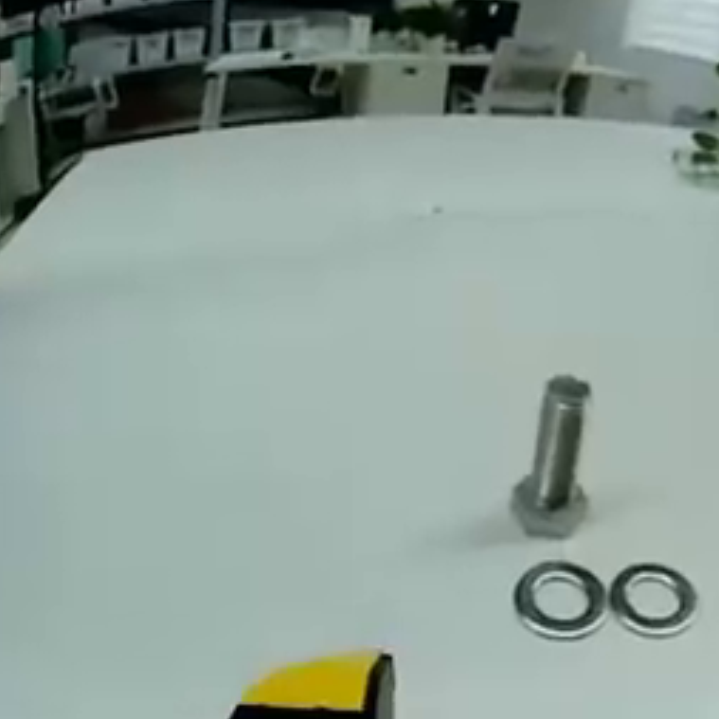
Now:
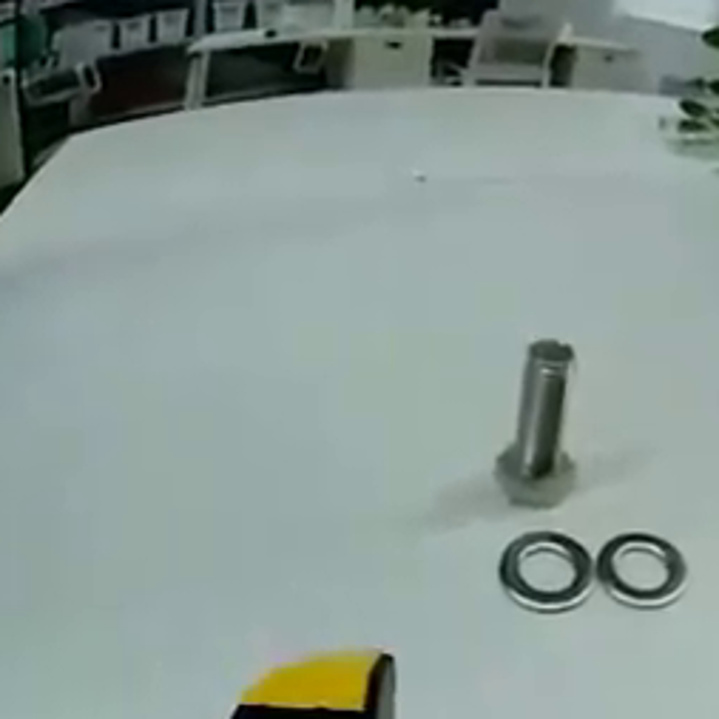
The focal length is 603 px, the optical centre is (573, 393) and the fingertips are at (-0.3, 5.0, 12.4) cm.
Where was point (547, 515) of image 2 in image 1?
[560, 546]
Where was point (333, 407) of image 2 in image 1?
[351, 436]
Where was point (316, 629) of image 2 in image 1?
[326, 641]
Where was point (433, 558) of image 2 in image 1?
[449, 584]
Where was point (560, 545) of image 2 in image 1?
[573, 575]
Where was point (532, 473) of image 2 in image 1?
[547, 504]
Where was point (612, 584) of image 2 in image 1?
[624, 612]
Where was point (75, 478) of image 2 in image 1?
[90, 494]
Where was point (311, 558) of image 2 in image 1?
[328, 581]
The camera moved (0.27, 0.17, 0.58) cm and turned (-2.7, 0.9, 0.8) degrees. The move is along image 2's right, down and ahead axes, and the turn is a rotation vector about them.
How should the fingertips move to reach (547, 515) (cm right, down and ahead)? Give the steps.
Same point in image 1: (560, 546)
Lens distortion: small
With the camera's turn undone = (560, 546) rotated by (2.7, -0.9, -0.8) degrees = (553, 516)
Shift in x = 553 - 547 = 6 px, too small to triangulate
Depth by eye ≈ 24.6 cm
Right of the camera = (x - centre x) * depth / focal length = (547 - 573) * 24.6 / 603 = -1.1 cm
Down from the camera = (y - centre y) * depth / focal length = (515 - 393) * 24.6 / 603 = 5.0 cm
From the fingertips = (right, down, depth) - fingertips = (-1.1, 5.0, 24.6) - (-0.3, 5.0, 12.4) = (-0.8, 0.0, 12.2) cm
If I closed now, would that point be between the fingertips? no
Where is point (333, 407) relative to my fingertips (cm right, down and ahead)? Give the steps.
Same point in image 1: (351, 436)
Lens distortion: small
With the camera's turn undone = (351, 436) rotated by (2.7, -0.9, -0.8) degrees = (341, 411)
Shift in x = 341 - 333 = 8 px, too small to triangulate
Depth by eye ≈ 27.8 cm
Right of the camera ≈ -11.7 cm
Down from the camera ≈ 0.7 cm
From the fingertips = (right, down, depth) - fingertips = (-11.7, 0.7, 27.8) - (-0.3, 5.0, 12.4) = (-11.4, -4.3, 15.4) cm
If I closed now, would that point be between the fingertips? no
